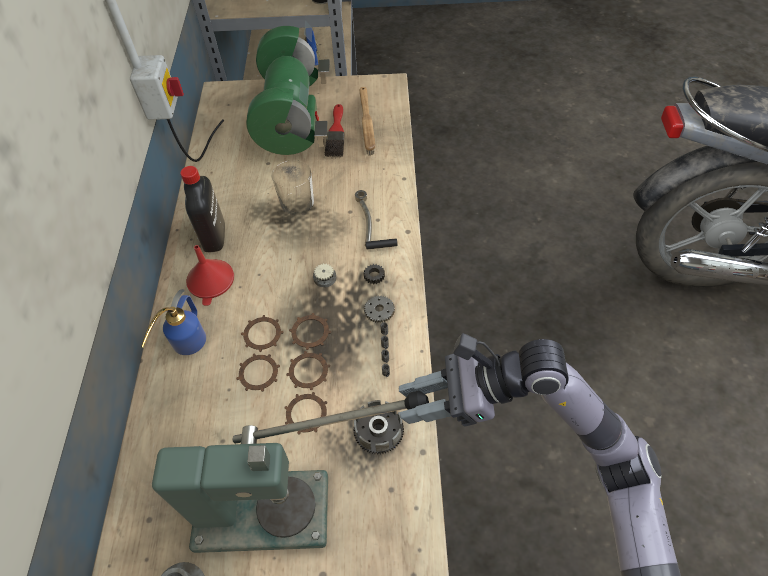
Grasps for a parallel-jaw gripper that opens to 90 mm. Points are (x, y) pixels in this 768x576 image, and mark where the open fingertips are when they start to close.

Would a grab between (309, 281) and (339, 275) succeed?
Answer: Yes

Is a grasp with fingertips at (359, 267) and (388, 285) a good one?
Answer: Yes

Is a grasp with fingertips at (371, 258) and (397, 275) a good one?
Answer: No

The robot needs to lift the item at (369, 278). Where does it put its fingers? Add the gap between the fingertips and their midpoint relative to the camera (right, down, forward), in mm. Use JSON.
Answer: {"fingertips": [[358, 277], [389, 275]], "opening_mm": 75, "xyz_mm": [-24, -29, 1478]}

